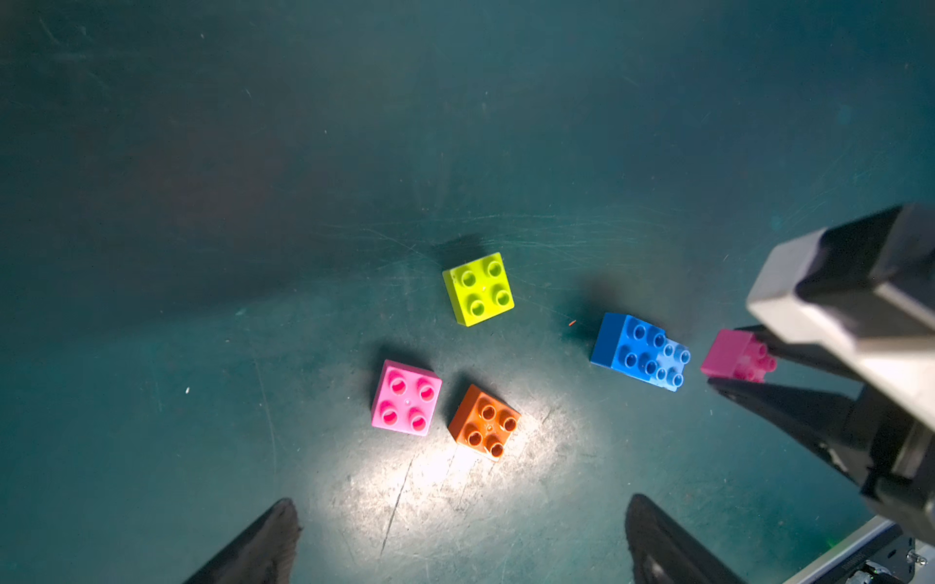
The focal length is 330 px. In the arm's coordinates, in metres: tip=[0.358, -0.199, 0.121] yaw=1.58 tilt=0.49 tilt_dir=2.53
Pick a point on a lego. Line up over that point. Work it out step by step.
Lego: at (410, 386)
Where the gripper would land: (417, 388)
Offset right in the picture ~ -0.003 m
Offset up in the picture ~ 0.001 m
Picture right, in the arm's axes = (cos(yaw), sin(yaw)) = (cos(1.58), sin(1.58)) = (-0.009, 1.000)
Picture up, in the arm's axes = (-sin(yaw), cos(yaw)) = (-1.000, -0.009)
Move = offset right * picture right + offset up * picture up = -0.003 * (-0.009, 1.000) + 0.001 * (-1.000, -0.009) = (-0.001, -0.003) m
Goal = tip + move = (0.358, -0.199) + (-0.001, -0.003) = (0.357, -0.202) m
Length of the move = sqrt((-0.001)**2 + (-0.003)**2) = 0.003 m
Already lined up (within 0.02 m)? 0.003 < 0.02, so yes
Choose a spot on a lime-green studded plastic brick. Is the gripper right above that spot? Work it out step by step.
Lime-green studded plastic brick: at (475, 282)
Where the gripper would land: (417, 388)
Offset right in the picture ~ 0.032 m
Offset up in the picture ~ 0.054 m
Picture right, in the arm's axes = (cos(yaw), sin(yaw)) = (cos(1.58), sin(1.58)) = (-0.009, 1.000)
Picture up, in the arm's axes = (-sin(yaw), cos(yaw)) = (-1.000, -0.009)
Move = offset right * picture right + offset up * picture up = 0.032 * (-0.009, 1.000) + 0.054 * (-1.000, -0.009) = (-0.054, 0.032) m
Goal = tip + move = (0.358, -0.199) + (-0.054, 0.032) = (0.304, -0.167) m
Length of the move = sqrt((-0.054)**2 + 0.032**2) = 0.063 m
Lined up (within 0.02 m)? 0.063 >= 0.02, so no
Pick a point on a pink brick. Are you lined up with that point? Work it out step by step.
Pink brick: at (738, 357)
Where the gripper would land: (417, 388)
Offset right in the picture ~ 0.196 m
Offset up in the picture ~ 0.009 m
Picture right, in the arm's axes = (cos(yaw), sin(yaw)) = (cos(1.58), sin(1.58)) = (-0.009, 1.000)
Picture up, in the arm's axes = (-sin(yaw), cos(yaw)) = (-1.000, -0.009)
Move = offset right * picture right + offset up * picture up = 0.196 * (-0.009, 1.000) + 0.009 * (-1.000, -0.009) = (-0.011, 0.196) m
Goal = tip + move = (0.358, -0.199) + (-0.011, 0.196) = (0.347, -0.003) m
Length of the move = sqrt((-0.011)**2 + 0.196**2) = 0.196 m
Lined up (within 0.02 m)? 0.196 >= 0.02, so no
